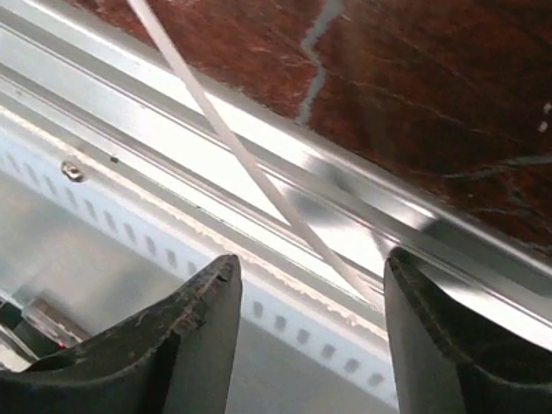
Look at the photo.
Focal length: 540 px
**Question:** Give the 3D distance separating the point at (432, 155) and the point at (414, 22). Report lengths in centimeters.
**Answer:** Around 3.1 centimetres.

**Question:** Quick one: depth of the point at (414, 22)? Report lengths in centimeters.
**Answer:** About 9.3 centimetres from the camera.

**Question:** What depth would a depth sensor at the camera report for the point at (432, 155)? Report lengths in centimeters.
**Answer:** 11.3 centimetres.

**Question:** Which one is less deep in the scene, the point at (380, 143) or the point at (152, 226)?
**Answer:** The point at (380, 143).

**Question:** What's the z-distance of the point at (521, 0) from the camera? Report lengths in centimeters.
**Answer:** Approximately 8.0 centimetres.

